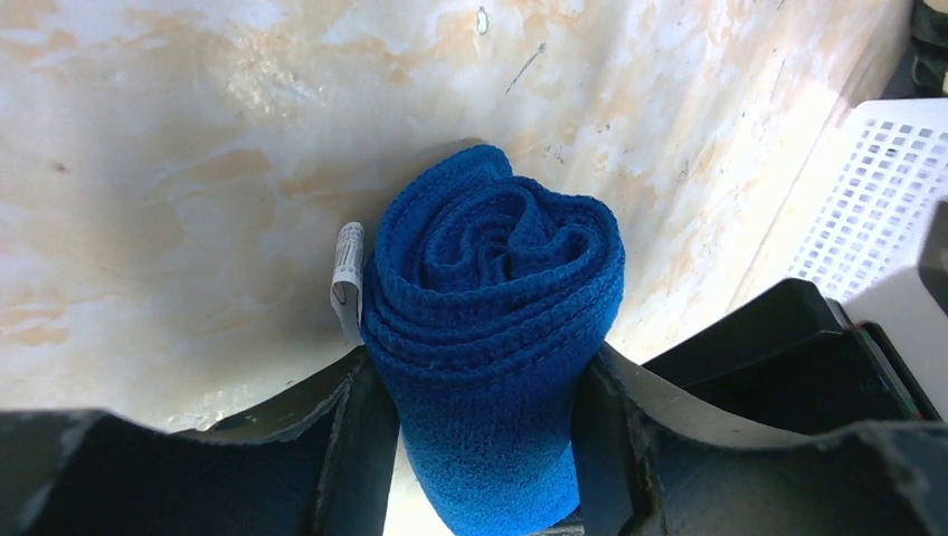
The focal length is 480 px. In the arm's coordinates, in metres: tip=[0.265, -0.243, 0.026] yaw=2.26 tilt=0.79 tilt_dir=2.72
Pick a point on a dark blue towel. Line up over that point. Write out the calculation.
Dark blue towel: pixel (495, 267)
Spot straight below the gripper: (442, 303)
Gap right in the image ≈ -0.010 m, after correcting for the viewing angle (in raw pixels, the point is right of the landing spot)
Gap up in the image ≈ 0.033 m
Image right, in the arm's axes = (cos(yaw), sin(yaw)) = (cos(2.26), sin(2.26)) = (-0.636, 0.772)
Image up, in the arm's axes = (-sin(yaw), cos(yaw)) = (-0.772, -0.636)
Move = gap right * image right + gap up * image up = -0.010 * (-0.636, 0.772) + 0.033 * (-0.772, -0.636) = (-0.019, -0.029) m
New position = tip + move = (0.265, -0.243) + (-0.019, -0.029) = (0.246, -0.272) m
Distance to move = sqrt((-0.019)^2 + (-0.029)^2) = 0.035 m
Lined up already (within 0.02 m)? 0.035 >= 0.02, so no
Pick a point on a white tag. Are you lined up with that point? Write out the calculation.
White tag: pixel (347, 273)
Spot straight below the gripper: (442, 303)
Gap right in the image ≈ -0.040 m
Gap up in the image ≈ 0.035 m
Image right, in the arm's axes = (cos(yaw), sin(yaw)) = (cos(2.26), sin(2.26)) = (-0.636, 0.772)
Image up, in the arm's axes = (-sin(yaw), cos(yaw)) = (-0.772, -0.636)
Move = gap right * image right + gap up * image up = -0.040 * (-0.636, 0.772) + 0.035 * (-0.772, -0.636) = (-0.002, -0.053) m
New position = tip + move = (0.265, -0.243) + (-0.002, -0.053) = (0.263, -0.296) m
Distance to move = sqrt((-0.002)^2 + (-0.053)^2) = 0.053 m
Lined up (within 0.02 m)? 0.053 >= 0.02, so no
